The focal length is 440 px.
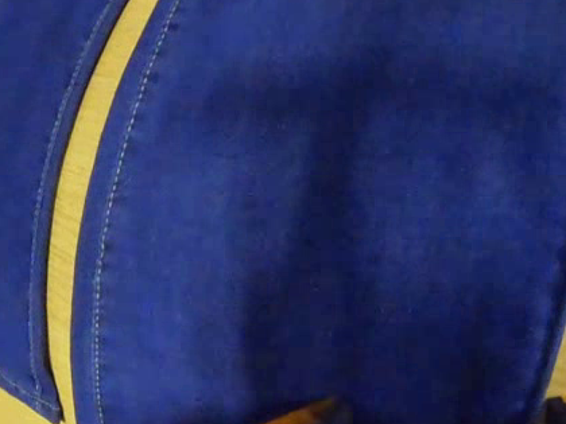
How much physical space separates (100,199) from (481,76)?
0.464 ft

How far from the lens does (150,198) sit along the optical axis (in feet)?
0.48

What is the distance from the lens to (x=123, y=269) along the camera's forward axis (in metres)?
0.15

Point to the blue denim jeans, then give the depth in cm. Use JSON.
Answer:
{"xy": [359, 127], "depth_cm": 12.4}

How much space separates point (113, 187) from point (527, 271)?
14.3cm

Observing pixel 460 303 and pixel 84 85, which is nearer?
pixel 460 303

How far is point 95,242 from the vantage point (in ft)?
0.50

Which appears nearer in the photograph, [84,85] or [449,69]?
[449,69]

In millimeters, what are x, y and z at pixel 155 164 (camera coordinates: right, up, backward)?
(-46, 18, -148)

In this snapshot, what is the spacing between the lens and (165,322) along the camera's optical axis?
0.459ft

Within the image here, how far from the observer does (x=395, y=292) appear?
0.12 metres

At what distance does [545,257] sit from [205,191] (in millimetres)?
106

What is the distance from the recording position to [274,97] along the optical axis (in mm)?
135

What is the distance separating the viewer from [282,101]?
0.13m

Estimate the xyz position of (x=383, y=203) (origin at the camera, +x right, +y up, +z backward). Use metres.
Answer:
(0.028, 0.003, -0.119)

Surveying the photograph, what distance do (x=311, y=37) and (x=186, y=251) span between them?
88 mm

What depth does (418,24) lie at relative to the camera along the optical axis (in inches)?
4.79
